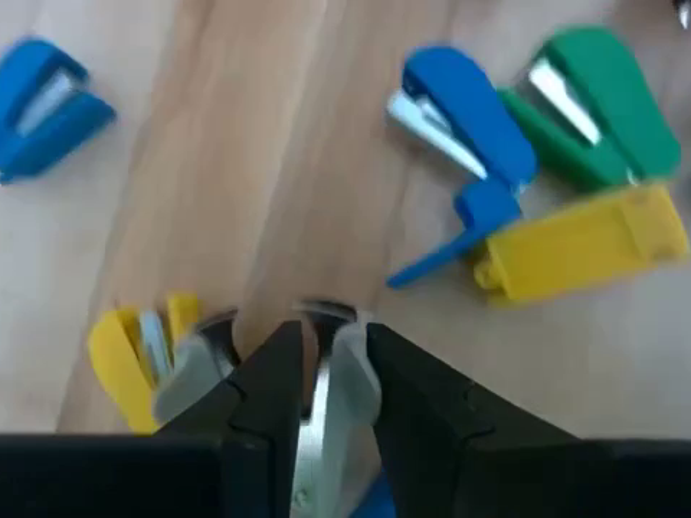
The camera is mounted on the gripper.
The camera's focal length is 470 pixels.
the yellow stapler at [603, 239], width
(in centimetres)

1.6 cm

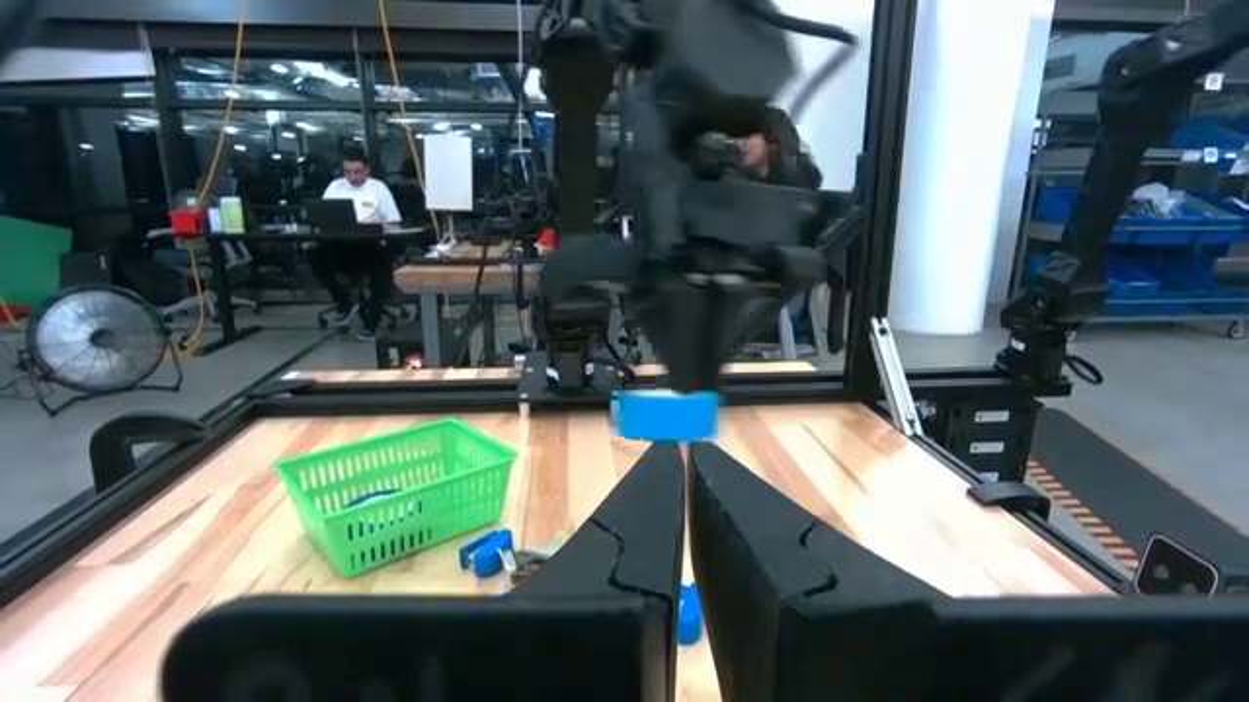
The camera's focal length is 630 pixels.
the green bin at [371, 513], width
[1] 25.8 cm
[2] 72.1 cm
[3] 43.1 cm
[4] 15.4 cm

[4]

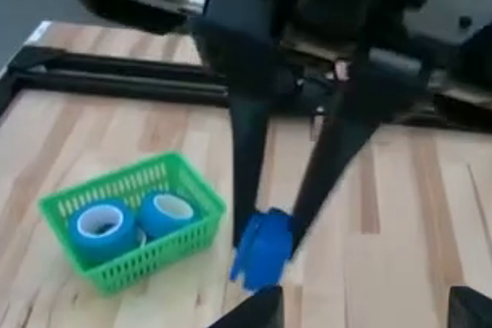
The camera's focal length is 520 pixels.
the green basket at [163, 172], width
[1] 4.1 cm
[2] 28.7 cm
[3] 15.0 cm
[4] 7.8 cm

[3]

